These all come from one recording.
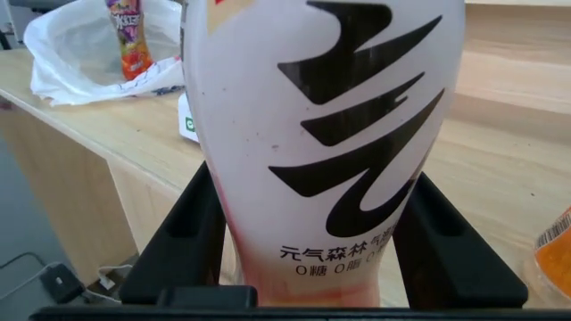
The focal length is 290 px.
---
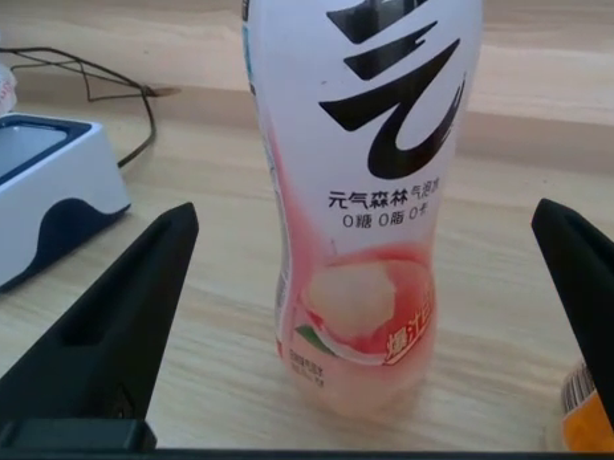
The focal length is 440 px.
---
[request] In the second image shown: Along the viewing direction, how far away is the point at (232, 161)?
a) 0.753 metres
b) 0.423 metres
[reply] b
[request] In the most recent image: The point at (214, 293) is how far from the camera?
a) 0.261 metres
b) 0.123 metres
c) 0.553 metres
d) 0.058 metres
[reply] a
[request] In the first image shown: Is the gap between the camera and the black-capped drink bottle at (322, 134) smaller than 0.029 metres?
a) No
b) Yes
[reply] a
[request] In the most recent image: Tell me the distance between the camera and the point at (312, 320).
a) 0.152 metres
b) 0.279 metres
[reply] a
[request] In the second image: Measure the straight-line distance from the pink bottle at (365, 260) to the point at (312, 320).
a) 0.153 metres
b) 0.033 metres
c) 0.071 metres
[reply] b
